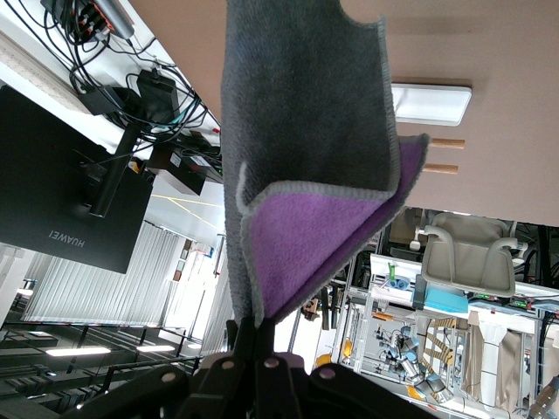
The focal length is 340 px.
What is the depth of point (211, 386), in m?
0.103
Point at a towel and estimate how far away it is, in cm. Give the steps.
Location: (320, 172)
Edge pixels: (223, 161), (424, 161)
Span in the image = 424 - 223 = 201 px
Actual span ≈ 10.2 cm
Depth = focal length × actual span / span in the image = 340 × 10.2 / 201 = 17.3 cm
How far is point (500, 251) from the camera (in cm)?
160.8
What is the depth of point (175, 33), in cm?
61.0
